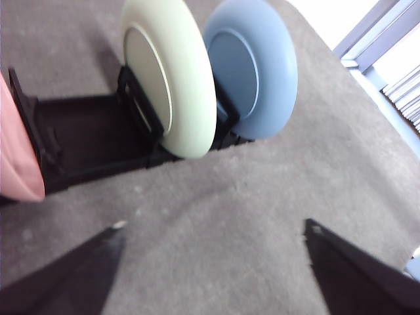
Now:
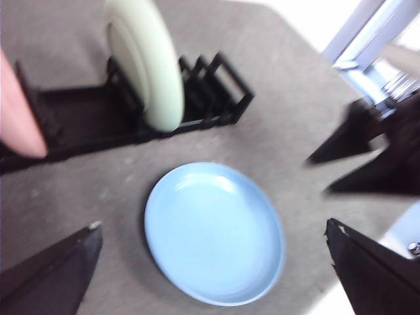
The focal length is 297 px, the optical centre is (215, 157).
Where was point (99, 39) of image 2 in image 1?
[108, 33]
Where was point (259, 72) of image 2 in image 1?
hidden
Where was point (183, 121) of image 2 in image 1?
hidden
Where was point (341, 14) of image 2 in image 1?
[355, 14]
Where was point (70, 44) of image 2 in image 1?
[73, 39]
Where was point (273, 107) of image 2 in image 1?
[292, 121]
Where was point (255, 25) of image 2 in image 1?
hidden
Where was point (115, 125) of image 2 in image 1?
[124, 143]
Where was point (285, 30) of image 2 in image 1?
[303, 31]
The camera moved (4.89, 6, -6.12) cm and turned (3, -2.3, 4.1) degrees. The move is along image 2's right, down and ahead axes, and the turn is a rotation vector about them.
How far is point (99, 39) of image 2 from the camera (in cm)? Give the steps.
Same point in image 1: (108, 33)
Lens distortion: small
Corrected for the turn = (108, 33) rotated by (-3, 2.3, -4.1) degrees = (115, 60)
Disparity in y = 60 − 39 = 21 px
Pixels from centre = 60 − 157 = -97 px
Depth = (focal length × move down − pixels from centre × move ahead) ÷ disparity = (297 × 6 − (-97) × (-6.12)) ÷ 21 = (1782 − 593.64) ÷ 21 = 1188.36 ÷ 21 = 56.6 cm
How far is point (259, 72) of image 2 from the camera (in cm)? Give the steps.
Same point in image 1: hidden, so can't triangulate
Depth ≈ 75.1 cm
